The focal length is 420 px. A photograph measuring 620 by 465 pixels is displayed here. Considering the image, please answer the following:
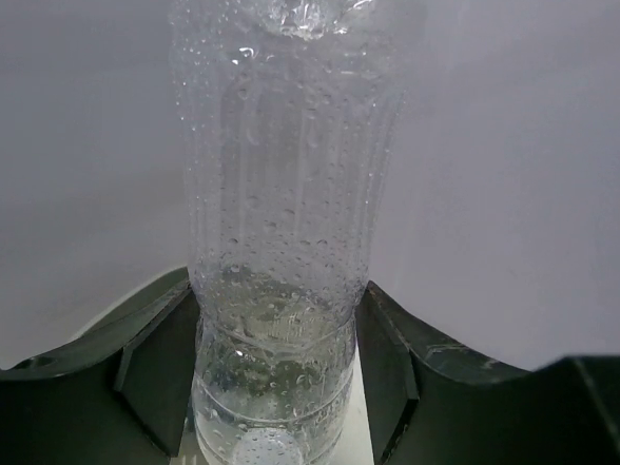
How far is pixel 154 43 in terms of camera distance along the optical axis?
19.99 inches

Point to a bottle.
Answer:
[281,143]

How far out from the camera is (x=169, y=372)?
0.348 feet

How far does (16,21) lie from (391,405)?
18.89 inches

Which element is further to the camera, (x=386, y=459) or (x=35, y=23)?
(x=35, y=23)

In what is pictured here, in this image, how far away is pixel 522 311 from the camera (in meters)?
0.717

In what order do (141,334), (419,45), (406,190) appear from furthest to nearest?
1. (406,190)
2. (419,45)
3. (141,334)

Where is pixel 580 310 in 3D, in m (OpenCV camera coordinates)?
(0.429, 0.124, 0.666)

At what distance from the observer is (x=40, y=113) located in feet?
1.381

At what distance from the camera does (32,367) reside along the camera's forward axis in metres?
0.071

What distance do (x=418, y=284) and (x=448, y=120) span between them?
31.4 centimetres

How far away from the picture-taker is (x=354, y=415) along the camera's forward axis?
2.235 ft

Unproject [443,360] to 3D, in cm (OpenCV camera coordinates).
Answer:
(2.5, 2.4, 7.7)

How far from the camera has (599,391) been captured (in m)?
0.034

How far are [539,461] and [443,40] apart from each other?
69.8 cm

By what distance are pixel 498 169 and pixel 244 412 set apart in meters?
0.635

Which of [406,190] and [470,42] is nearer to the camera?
[470,42]

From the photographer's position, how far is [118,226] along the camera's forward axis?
1.778 feet
